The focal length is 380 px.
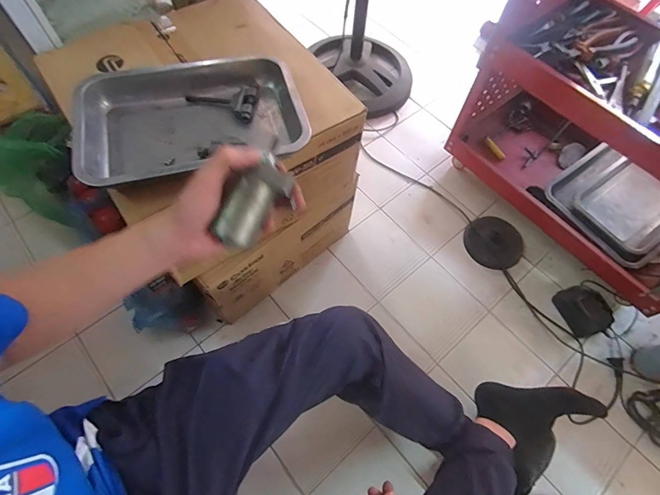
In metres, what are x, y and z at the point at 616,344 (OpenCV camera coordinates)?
(0.689, 0.232, 0.905)

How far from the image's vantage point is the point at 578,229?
3.154ft

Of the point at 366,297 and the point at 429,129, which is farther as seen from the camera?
the point at 429,129

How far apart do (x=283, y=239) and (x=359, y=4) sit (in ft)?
2.512

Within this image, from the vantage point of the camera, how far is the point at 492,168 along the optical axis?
1.077 meters

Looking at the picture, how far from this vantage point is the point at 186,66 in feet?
1.903

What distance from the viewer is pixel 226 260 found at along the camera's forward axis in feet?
2.321

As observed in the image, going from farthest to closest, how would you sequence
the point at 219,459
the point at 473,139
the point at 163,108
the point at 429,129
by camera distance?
the point at 429,129, the point at 473,139, the point at 163,108, the point at 219,459

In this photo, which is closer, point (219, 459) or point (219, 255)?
point (219, 459)

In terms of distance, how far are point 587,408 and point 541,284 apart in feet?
1.124

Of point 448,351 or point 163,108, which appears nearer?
point 163,108

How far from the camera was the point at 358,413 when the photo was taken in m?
0.833

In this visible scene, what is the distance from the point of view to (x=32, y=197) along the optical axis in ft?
2.652

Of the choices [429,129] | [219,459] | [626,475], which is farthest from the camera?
[429,129]

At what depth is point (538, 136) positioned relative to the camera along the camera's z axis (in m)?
1.117

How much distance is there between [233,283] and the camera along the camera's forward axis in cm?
75.4

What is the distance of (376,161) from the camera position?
44.95 inches

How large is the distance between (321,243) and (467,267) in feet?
1.284

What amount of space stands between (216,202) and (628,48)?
0.959 meters

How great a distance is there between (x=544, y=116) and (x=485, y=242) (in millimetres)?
465

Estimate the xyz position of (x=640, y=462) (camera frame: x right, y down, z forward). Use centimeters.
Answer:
(64.9, 45.0, 78.8)

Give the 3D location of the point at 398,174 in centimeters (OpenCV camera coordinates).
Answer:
(20.4, -21.6, 112.1)

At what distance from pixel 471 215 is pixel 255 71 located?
2.392ft
